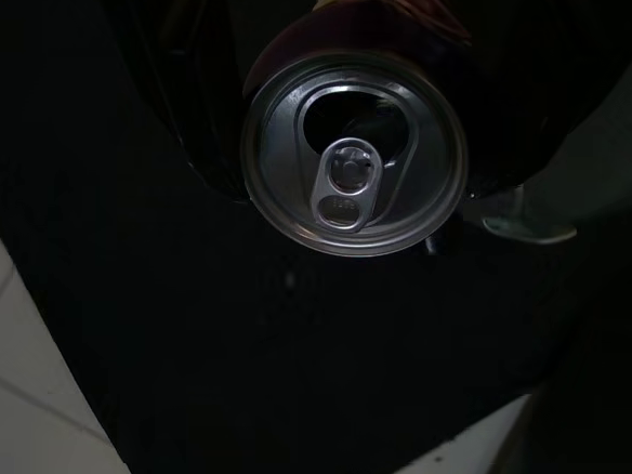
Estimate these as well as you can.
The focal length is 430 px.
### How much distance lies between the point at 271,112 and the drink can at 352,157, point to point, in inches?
Approximately 0.7 in.

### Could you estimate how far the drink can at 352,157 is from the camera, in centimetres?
Approximately 7.8 cm.

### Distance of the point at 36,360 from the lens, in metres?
Approximately 0.608 m.

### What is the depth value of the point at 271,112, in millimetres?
Approximately 81 mm.

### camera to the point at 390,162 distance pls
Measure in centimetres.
Approximately 8.3 cm.

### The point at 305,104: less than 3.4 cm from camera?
No.

